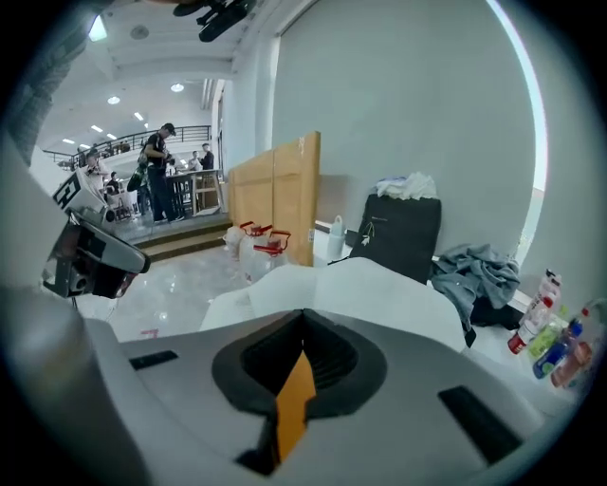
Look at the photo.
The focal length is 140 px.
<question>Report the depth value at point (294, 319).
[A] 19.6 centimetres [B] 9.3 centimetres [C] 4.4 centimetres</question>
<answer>B</answer>
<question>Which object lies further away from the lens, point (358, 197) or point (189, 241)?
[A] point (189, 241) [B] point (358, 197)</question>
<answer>A</answer>
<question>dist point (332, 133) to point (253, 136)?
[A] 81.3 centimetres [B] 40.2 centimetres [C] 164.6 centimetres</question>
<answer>A</answer>
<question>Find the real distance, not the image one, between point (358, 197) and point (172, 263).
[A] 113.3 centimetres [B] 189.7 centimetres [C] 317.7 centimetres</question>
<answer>B</answer>
